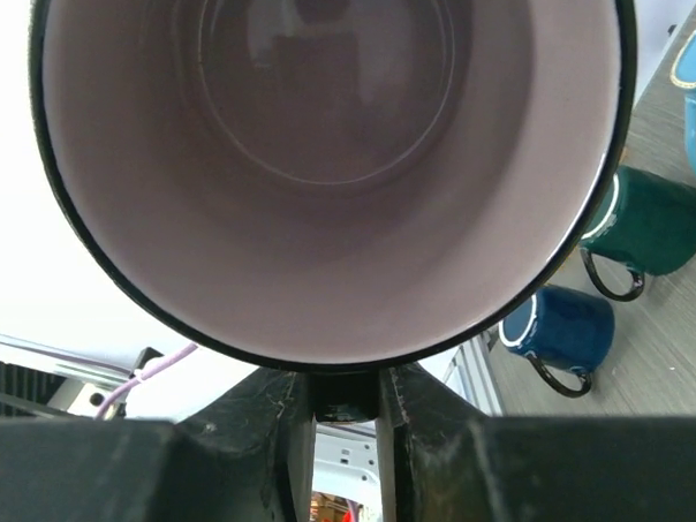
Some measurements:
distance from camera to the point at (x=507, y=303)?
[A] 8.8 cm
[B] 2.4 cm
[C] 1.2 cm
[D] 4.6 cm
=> A
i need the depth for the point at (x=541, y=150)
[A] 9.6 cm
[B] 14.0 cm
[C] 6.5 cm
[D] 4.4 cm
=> A
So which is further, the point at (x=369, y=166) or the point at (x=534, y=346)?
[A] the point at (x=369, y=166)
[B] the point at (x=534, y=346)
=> B
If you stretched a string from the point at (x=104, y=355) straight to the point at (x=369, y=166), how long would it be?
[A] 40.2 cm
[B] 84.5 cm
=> B
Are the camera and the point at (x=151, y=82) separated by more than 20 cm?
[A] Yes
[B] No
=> B
